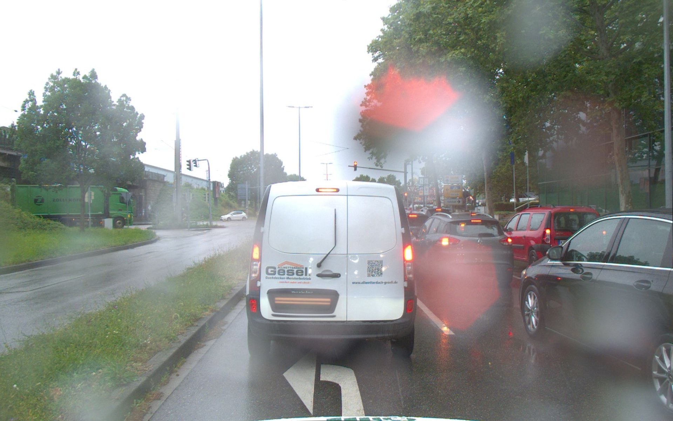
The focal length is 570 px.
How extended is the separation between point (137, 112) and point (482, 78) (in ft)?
73.3

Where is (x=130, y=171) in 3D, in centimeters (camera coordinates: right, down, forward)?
(-1157, -187, 3093)

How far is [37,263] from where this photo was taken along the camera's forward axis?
1857 centimetres

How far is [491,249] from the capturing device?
11389mm

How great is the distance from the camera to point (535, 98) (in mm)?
23923

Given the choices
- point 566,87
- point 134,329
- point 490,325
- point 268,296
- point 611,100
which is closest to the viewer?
point 268,296

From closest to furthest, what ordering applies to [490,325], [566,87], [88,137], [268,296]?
1. [268,296]
2. [490,325]
3. [566,87]
4. [88,137]

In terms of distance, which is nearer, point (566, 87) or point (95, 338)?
point (95, 338)

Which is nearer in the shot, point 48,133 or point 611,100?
point 611,100

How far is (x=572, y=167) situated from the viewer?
43.2 metres

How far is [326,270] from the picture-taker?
5.47m

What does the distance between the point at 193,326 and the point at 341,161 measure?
8.49 ft

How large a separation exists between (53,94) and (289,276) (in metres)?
29.9

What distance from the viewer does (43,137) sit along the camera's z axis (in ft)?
101

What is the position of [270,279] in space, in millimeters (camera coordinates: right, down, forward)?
(-694, 674, 5506)

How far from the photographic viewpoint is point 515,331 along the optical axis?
11.3 metres

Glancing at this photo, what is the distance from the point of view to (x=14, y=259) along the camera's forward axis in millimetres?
17973

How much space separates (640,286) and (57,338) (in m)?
5.79

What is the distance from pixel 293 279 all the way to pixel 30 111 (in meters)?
31.1

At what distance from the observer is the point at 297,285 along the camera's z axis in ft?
18.0

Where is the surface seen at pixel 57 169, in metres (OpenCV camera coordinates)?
(-14.91, -1.88, 29.64)

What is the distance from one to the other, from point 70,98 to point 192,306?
1074 inches

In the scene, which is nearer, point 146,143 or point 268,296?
point 268,296
